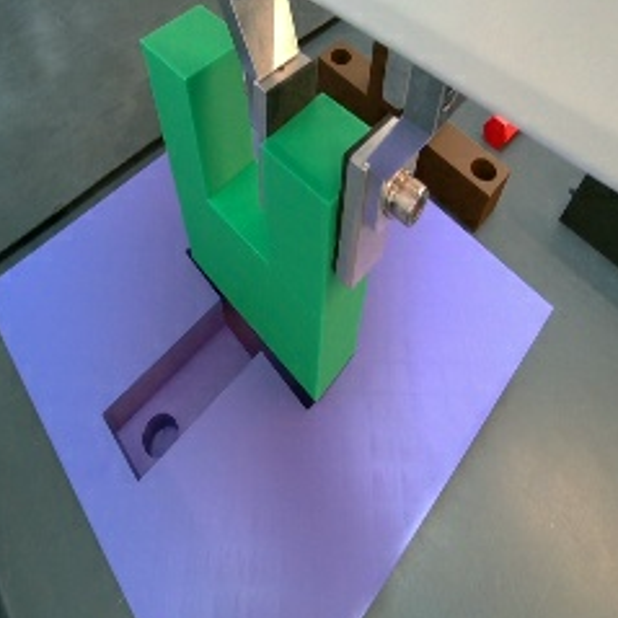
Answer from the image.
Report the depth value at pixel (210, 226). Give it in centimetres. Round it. It's 20 centimetres away.
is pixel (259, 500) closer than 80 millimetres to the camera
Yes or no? No
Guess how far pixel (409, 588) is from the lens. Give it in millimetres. It's roughly 217 millimetres from the lens.
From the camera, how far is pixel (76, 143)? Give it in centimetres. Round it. 31 centimetres from the camera.
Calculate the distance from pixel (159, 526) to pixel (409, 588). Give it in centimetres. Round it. About 13 centimetres apart.
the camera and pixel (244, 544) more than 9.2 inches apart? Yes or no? No
